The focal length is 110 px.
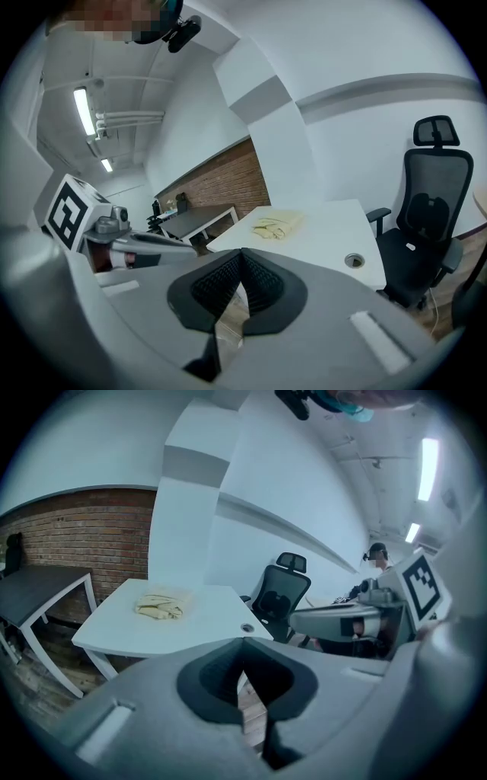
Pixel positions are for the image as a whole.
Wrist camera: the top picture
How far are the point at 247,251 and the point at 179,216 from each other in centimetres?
205.2

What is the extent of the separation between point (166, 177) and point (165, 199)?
147.6cm

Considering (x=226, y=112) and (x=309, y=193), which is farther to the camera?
(x=226, y=112)

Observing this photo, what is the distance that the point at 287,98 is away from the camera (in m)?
0.615

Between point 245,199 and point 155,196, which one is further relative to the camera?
point 155,196

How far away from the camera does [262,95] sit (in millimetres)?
630

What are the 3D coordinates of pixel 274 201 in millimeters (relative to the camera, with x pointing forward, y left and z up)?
(960, -280, -82)

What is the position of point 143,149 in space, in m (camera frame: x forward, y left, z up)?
(3.117, 3.415, 1.460)

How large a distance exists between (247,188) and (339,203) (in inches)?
37.10

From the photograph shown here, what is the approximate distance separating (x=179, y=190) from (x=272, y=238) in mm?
2626

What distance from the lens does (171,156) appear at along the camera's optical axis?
6.647 feet

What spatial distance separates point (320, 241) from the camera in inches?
15.70

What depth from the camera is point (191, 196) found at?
2288 mm

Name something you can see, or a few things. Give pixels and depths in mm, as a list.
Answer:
- pants [277, 225]: 603 mm

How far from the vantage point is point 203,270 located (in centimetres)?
6.7

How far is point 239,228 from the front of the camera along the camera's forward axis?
764 mm

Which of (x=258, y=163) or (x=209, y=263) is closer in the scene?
(x=209, y=263)

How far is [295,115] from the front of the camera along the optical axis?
646 millimetres
